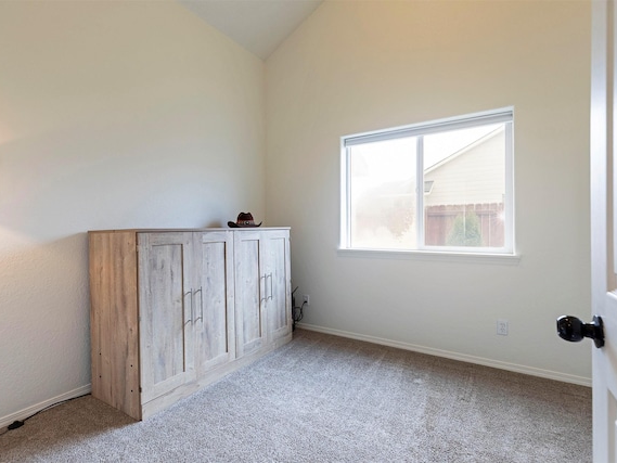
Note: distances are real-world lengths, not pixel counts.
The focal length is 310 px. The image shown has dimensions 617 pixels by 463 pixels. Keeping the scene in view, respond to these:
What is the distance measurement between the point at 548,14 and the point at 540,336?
2.31 m

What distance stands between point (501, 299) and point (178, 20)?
3.52m

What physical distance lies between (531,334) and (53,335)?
10.8 feet

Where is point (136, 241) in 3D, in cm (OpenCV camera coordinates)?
(-99, 6, 179)

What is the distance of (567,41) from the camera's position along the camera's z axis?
87.1 inches

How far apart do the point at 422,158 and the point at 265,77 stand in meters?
2.06

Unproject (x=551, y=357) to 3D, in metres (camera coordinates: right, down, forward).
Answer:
(1.76, 0.91, 2.32)

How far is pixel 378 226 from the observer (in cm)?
313

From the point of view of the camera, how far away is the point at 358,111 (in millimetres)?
3069

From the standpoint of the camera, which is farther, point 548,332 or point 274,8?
point 274,8

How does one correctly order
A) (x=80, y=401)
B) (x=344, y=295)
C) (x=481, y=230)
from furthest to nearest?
(x=344, y=295) → (x=481, y=230) → (x=80, y=401)

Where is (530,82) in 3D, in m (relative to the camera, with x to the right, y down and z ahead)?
(1.62, -1.09, 2.33)

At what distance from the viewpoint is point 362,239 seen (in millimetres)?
3238

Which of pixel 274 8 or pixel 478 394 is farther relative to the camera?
pixel 274 8

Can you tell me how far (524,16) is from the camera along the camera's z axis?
2.34m

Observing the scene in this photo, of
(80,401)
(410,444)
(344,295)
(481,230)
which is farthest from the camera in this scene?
(344,295)

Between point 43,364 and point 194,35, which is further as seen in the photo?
point 194,35

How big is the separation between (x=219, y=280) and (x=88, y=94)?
1.54 meters

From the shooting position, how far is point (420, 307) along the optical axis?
280 centimetres

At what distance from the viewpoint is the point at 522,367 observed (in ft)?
7.91

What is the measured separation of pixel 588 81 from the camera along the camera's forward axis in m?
2.16

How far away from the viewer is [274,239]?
2867mm

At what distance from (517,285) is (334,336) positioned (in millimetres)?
1666
